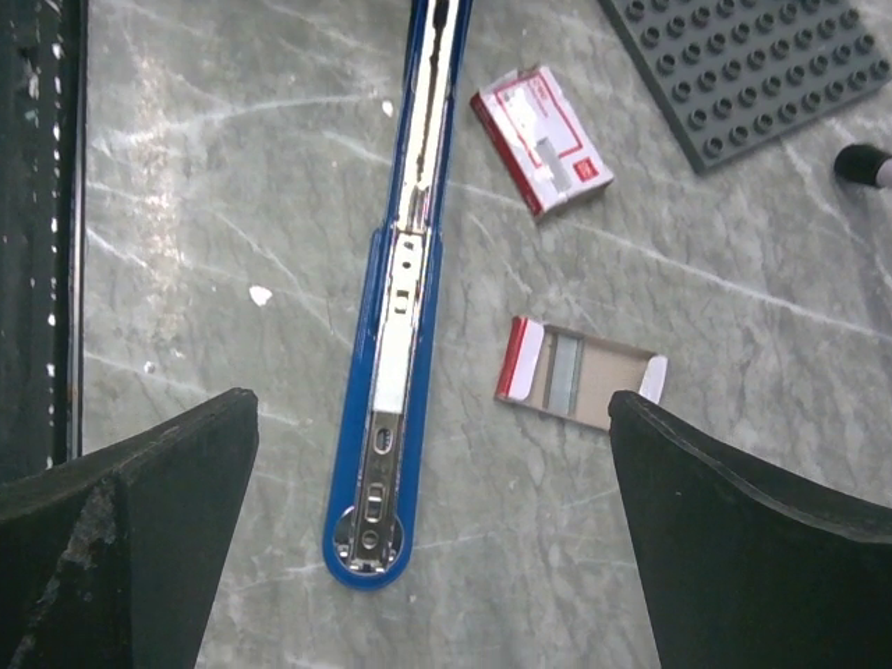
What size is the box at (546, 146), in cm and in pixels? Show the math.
Actual size ≈ 6.7 cm
Endpoints: (507, 76), (575, 199)
Size in the image = √((575 - 507)² + (199 - 76)²) = 141 px
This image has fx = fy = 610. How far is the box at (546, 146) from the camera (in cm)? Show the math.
Depth = focal length · actual size / size in the image = 610 · 6.7 / 141 = 29.0 cm
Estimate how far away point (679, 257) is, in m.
0.295
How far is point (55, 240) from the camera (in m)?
0.254
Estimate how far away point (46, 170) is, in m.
0.258
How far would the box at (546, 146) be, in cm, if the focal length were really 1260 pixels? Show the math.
Depth = focal length · actual size / size in the image = 1260 · 6.7 / 141 = 59.9 cm
